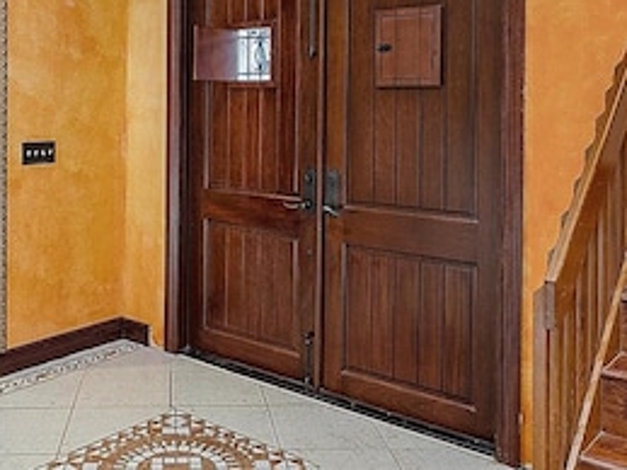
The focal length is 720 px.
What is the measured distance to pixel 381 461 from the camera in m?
3.12

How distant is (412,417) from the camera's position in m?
3.47

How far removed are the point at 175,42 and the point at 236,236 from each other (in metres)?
1.13

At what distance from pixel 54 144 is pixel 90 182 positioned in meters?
0.36

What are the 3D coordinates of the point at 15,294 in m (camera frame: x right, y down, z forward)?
(-1.58, 0.31, 3.71)

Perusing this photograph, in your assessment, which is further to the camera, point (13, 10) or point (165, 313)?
point (165, 313)

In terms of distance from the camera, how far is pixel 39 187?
3749mm

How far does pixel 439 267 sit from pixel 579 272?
1.13 m

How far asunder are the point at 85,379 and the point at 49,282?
562 millimetres

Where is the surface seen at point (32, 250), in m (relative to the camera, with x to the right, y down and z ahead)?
(-1.52, 0.08, 3.77)

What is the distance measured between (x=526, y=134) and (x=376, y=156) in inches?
28.1

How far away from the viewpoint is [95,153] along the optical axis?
4.06 meters

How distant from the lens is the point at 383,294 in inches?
137

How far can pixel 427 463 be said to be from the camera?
3.13 metres

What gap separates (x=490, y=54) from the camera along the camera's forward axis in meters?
2.99

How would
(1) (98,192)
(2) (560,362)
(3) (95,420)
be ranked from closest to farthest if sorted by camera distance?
(2) (560,362), (3) (95,420), (1) (98,192)

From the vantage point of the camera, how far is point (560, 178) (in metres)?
2.86

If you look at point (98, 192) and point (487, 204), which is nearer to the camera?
point (487, 204)

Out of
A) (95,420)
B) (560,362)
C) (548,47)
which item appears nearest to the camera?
(560,362)

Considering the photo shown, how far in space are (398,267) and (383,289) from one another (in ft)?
0.44

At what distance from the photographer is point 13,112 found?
353 centimetres

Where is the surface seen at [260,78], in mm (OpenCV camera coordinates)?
(-285, -825, 3680)
